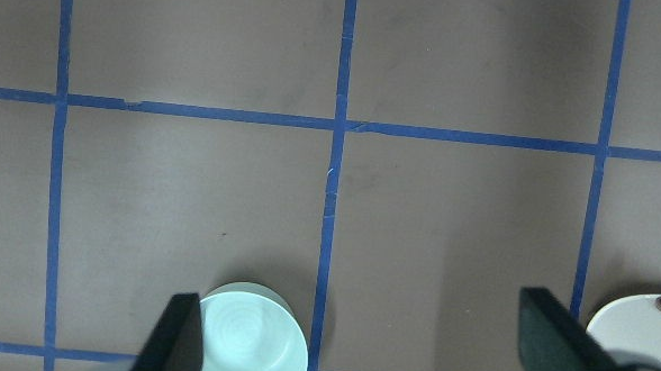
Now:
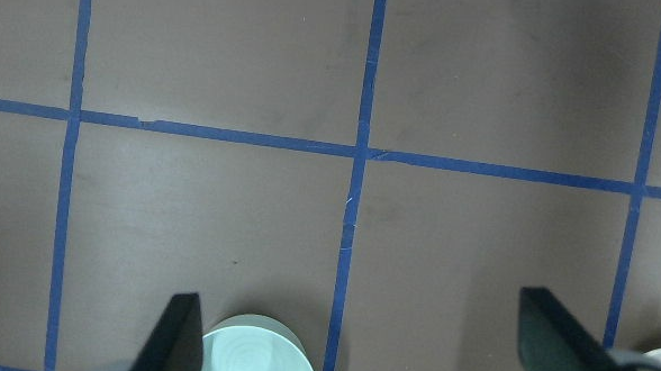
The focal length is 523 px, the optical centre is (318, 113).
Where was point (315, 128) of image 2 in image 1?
[295, 103]
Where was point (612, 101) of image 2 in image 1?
[575, 68]
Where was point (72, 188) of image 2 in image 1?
[63, 169]
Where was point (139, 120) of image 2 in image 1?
[125, 102]
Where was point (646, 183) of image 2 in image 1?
[609, 144]
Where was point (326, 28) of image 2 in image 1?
[302, 7]
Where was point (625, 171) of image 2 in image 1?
[589, 133]
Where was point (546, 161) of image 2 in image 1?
[515, 126]
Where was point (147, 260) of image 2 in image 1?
[139, 235]
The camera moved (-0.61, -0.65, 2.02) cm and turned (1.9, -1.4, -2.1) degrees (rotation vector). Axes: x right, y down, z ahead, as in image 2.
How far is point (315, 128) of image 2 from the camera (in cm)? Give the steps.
Same point in image 1: (295, 103)
Lens distortion: small
Without the rotation = (295, 103) rotated by (-1.9, 1.4, 2.1) degrees = (308, 120)
Parallax in y = 120 - 128 = -8 px, too small to triangulate
Depth: about 44.1 cm
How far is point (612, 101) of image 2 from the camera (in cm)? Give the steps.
Same point in image 1: (575, 68)
Lens distortion: small
Without the rotation = (575, 68) rotated by (-1.9, 1.4, 2.1) degrees = (592, 95)
Parallax in x = 592 - 612 = -20 px
Pixels from centre = 592 - 318 = 274 px
Depth = (focal length * move right - pixels from centre * move ahead) / parallax = (523 * (-0.61) - 274 * 2.02) / (-20) = (-319.03 - 553.48) / (-20) = -872.51 / (-20) = 43.6 cm
